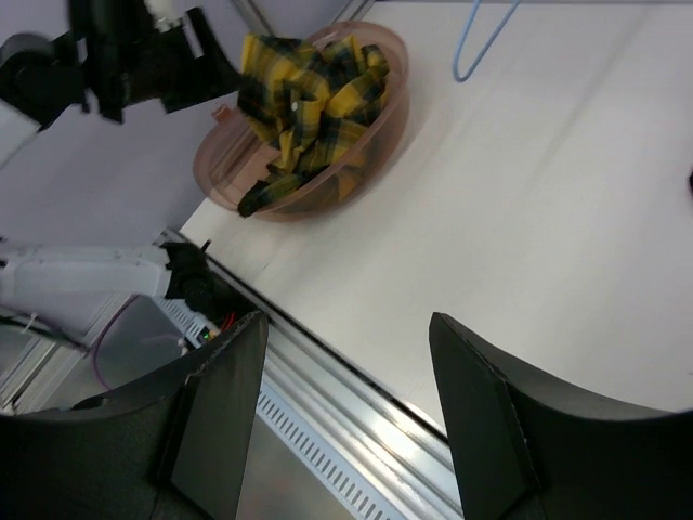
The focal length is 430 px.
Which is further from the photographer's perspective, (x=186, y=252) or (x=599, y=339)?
(x=186, y=252)

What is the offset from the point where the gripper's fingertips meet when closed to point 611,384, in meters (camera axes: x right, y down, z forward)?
(0.273, 0.105, 0.289)

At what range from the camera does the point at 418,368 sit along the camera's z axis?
0.536 m

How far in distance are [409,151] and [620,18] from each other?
1.246 ft

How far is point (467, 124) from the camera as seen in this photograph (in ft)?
2.264

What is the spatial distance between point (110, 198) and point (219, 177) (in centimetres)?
21.3

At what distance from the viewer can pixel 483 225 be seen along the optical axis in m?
0.590

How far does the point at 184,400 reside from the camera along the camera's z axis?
0.261 ft

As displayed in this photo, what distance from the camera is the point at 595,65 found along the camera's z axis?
63.4 centimetres

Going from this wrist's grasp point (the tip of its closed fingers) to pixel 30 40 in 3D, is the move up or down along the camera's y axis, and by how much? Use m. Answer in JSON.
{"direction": "up", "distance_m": 0.230}

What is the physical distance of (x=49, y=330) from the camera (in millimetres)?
812

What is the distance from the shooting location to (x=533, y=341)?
0.491 m

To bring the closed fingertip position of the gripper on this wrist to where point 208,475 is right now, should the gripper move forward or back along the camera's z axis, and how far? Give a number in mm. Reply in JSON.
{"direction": "back", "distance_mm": 57}

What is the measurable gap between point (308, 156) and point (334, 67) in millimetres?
149

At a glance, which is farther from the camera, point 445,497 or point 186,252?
point 186,252

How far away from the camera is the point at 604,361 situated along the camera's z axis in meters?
0.450

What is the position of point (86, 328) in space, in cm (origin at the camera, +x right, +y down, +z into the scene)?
(-55.5, 13.4, 87.9)

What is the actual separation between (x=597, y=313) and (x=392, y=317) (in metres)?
0.248

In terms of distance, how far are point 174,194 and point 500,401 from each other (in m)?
0.939

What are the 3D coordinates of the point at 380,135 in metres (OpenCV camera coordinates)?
(0.047, -0.204, 0.673)

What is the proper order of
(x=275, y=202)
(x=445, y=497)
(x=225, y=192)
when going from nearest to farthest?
(x=445, y=497) → (x=275, y=202) → (x=225, y=192)

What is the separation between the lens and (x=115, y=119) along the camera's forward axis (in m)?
0.453

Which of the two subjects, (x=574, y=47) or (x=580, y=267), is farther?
(x=574, y=47)

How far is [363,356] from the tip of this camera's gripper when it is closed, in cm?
44.2

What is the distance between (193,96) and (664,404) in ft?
1.984

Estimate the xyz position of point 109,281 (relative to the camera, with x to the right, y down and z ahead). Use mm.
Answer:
(-322, 22, 563)

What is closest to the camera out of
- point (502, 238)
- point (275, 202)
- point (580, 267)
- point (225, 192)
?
point (580, 267)
